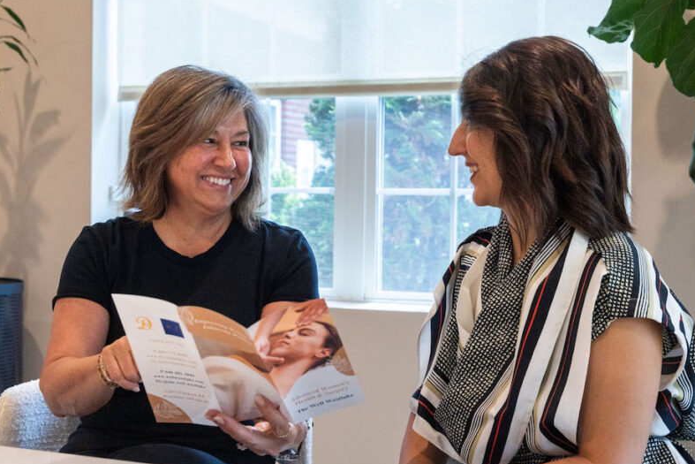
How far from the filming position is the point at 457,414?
1400 millimetres

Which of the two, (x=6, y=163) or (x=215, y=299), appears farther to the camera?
(x=6, y=163)

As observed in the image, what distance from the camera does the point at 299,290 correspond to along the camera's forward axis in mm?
1841

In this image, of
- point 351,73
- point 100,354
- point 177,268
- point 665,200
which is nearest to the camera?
point 100,354

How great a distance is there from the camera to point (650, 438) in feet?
4.33

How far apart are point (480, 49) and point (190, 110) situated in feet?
4.11

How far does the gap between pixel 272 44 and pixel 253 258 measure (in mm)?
1430

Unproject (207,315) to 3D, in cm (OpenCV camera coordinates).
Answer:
(-20, 12, 124)

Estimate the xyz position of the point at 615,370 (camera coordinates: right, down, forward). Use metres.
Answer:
(0.39, 0.20, 1.24)

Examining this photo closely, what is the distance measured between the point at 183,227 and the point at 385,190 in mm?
1252

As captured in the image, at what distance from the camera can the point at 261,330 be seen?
1256mm

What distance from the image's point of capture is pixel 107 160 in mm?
3411

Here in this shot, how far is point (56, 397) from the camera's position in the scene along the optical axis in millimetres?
1676

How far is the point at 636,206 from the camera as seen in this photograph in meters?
2.54

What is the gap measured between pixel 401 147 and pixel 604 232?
1745 mm

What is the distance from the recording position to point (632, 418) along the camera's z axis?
1.21m

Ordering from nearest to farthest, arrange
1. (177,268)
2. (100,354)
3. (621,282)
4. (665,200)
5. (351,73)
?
1. (621,282)
2. (100,354)
3. (177,268)
4. (665,200)
5. (351,73)

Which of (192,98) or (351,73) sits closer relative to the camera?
(192,98)

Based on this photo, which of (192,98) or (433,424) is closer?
(433,424)

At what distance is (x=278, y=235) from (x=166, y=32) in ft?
5.41

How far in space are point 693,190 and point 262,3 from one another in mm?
1645

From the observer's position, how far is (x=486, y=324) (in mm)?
1400

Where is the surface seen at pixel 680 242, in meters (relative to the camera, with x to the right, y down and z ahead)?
(0.99, 0.03, 2.50)
